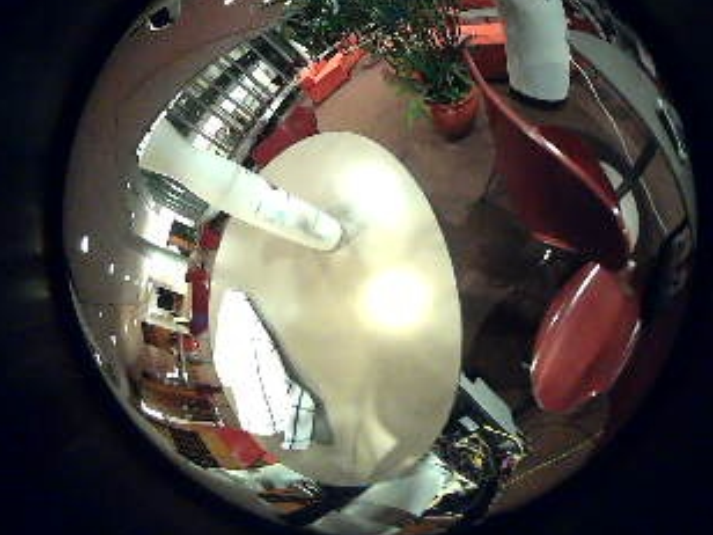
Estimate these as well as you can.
> Can you tell how far the spot at 517,137 is from the camera? Measure in centimetres.
12.8
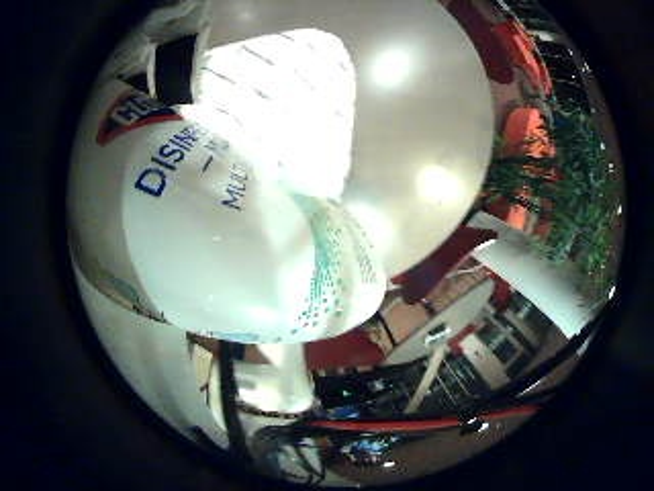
> Can you tell how far the spot at 262,105 is from the camera? Measure in centimetres.
18.3
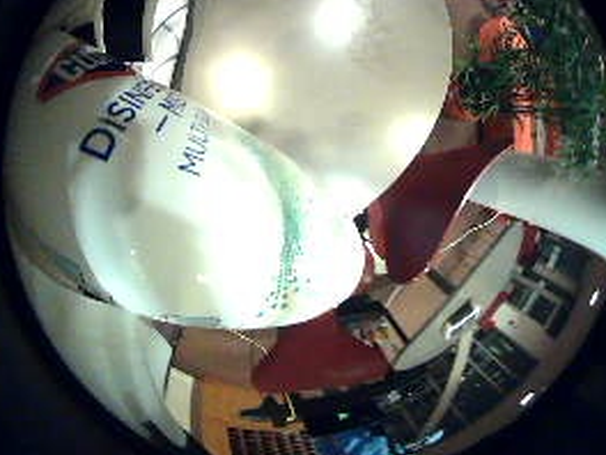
> Can you tell how far the spot at 418,104 is from the camera? Measure in centimetres.
17.0
